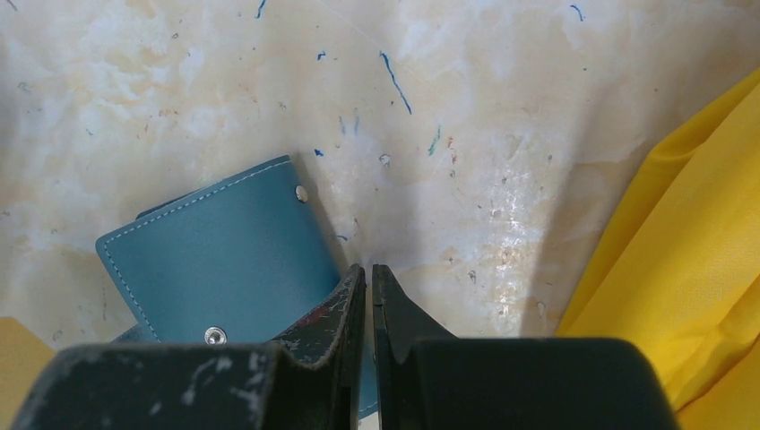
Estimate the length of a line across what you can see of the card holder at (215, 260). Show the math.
True size ≈ 7.7 cm
Opposite edges: (130, 308), (319, 226)
Size in the image = √((319 - 130)² + (308 - 226)²) = 206 px
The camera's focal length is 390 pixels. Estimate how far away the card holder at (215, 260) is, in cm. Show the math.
Distance = focal length × true size / size in the image = 390 × 7.7 / 206 = 14.6 cm
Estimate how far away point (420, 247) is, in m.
0.153
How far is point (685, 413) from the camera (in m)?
0.116
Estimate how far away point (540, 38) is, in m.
0.134
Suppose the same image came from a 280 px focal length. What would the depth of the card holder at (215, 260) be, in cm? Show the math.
Distance = focal length × true size / size in the image = 280 × 7.7 / 206 = 10.5 cm
